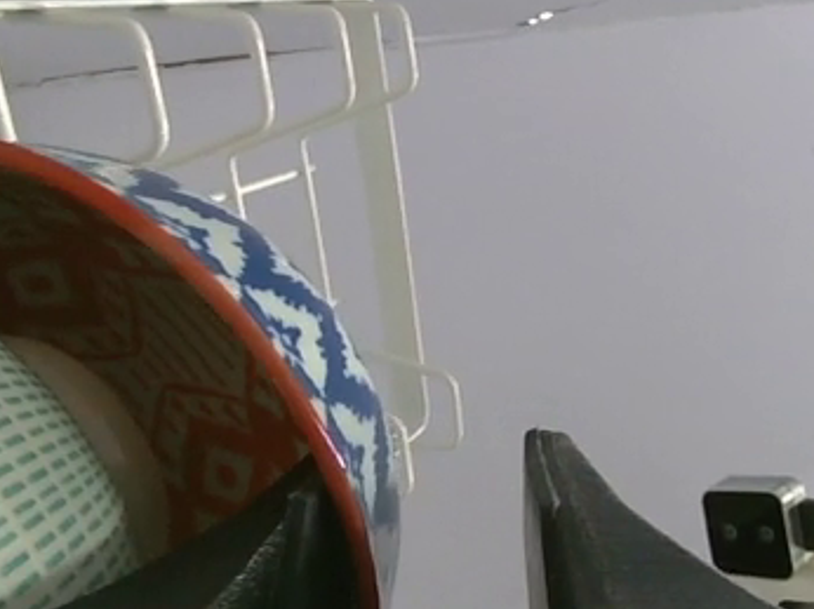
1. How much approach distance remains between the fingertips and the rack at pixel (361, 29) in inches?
7.7
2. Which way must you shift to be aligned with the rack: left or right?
left
